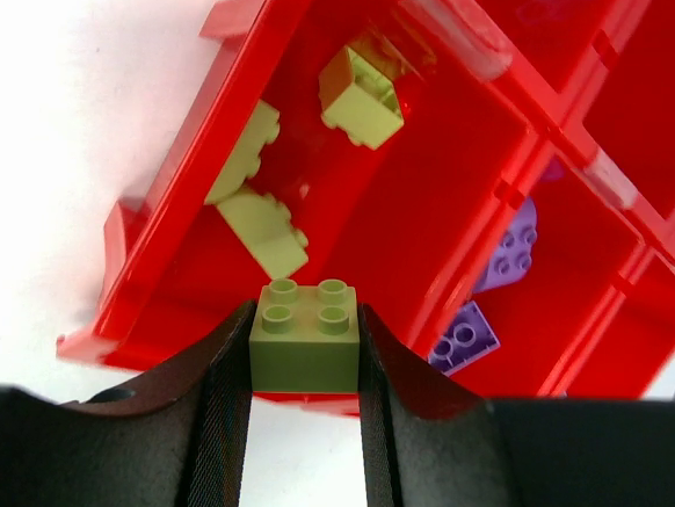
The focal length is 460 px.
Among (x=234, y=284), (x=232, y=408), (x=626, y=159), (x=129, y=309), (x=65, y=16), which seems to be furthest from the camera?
(x=626, y=159)

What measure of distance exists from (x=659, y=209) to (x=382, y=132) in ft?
0.521

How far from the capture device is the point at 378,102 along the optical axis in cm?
19.2

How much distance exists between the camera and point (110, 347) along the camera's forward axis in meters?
0.139

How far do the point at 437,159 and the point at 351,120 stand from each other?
0.144 ft

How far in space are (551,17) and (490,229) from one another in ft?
0.291

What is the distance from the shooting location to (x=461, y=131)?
199mm

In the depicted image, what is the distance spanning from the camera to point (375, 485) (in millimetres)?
88

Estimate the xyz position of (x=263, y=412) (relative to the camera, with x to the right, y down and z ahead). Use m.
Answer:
(-0.045, 0.097, 0.274)

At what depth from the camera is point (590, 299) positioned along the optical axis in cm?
25.7

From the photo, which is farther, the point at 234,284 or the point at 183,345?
the point at 234,284

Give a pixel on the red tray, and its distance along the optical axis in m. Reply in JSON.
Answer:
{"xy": [176, 217], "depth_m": 0.130}

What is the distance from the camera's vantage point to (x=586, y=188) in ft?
0.694

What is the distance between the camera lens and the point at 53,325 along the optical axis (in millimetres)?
199

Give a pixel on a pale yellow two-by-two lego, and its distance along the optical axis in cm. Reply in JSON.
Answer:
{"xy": [306, 334], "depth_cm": 12.4}

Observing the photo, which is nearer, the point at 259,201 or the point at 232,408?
the point at 232,408

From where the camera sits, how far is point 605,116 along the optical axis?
0.281m

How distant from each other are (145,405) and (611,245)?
0.855ft

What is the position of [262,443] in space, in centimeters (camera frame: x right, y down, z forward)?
(-4.7, 12.0, 28.4)
